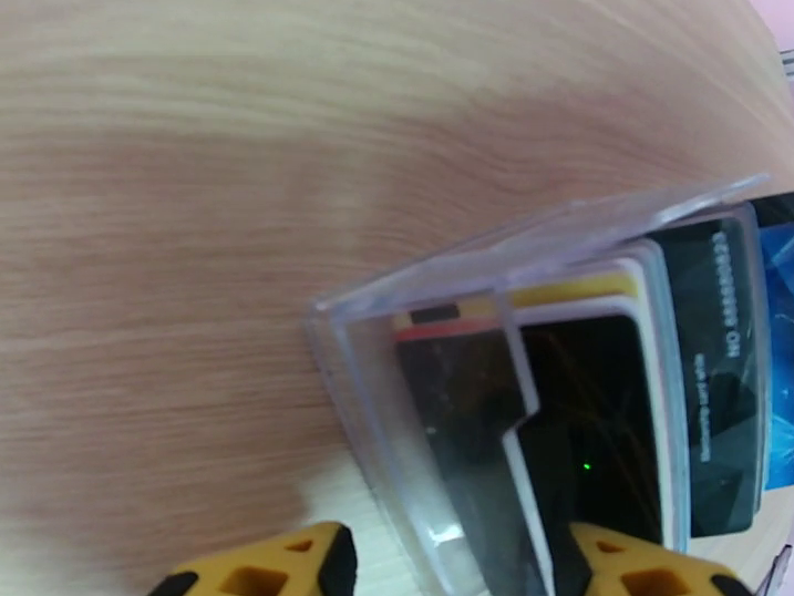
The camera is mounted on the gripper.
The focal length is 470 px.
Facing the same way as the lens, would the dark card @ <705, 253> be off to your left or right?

right

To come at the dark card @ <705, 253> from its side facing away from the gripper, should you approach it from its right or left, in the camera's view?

right

